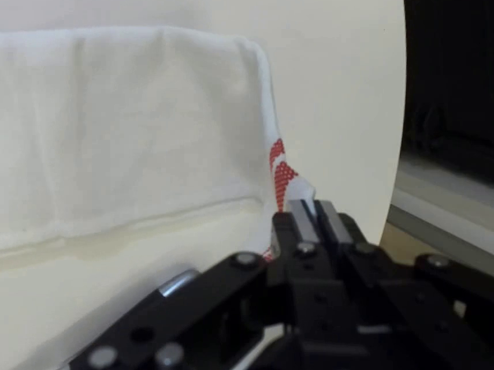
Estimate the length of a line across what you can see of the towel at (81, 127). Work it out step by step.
Physical size ≈ 13.4 cm
Endpoints: (77, 29), (87, 234)
Apparent size = √((87 − 77)² + (234 − 29)²) = 205 px
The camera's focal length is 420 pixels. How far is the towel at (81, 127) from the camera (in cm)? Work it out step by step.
Depth = focal length × physical size ÷ apparent size = 420 × 13.4 ÷ 205 = 27.5 cm
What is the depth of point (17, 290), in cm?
28.9
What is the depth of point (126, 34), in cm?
26.1
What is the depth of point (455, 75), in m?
0.643
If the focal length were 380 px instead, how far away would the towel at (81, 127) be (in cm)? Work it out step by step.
Depth = focal length × physical size ÷ apparent size = 380 × 13.4 ÷ 205 = 24.8 cm
